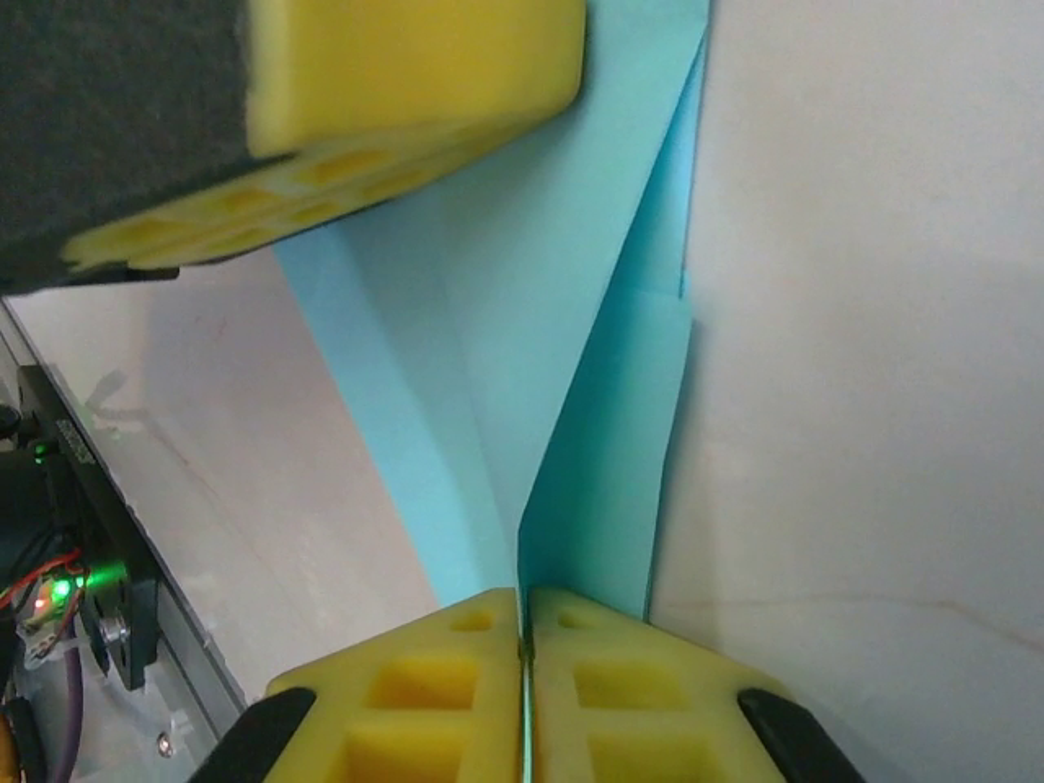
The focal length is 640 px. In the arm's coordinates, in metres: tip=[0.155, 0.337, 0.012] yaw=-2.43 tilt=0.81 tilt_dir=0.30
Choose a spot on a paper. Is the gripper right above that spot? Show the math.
Paper: at (604, 410)
Going straight down, the gripper lands at: (541, 613)
Gap right in the image ≈ 0.012 m
Gap up in the image ≈ 0.033 m
Image right, in the arm's axes = (cos(yaw), sin(yaw)) = (cos(-2.43), sin(-2.43)) = (-0.757, -0.653)
Image up, in the arm's axes = (-sin(yaw), cos(yaw)) = (0.653, -0.757)
Move = gap right × image right + gap up × image up = 0.012 × (-0.757, -0.653) + 0.033 × (0.653, -0.757) = (0.012, -0.033) m
Goal = tip + move = (0.155, 0.337) + (0.012, -0.033) = (0.167, 0.304) m
Distance to move = √(0.012² + (-0.033)²) = 0.035 m
Lined up (within 0.02 m)? 0.035 ≥ 0.02, so no
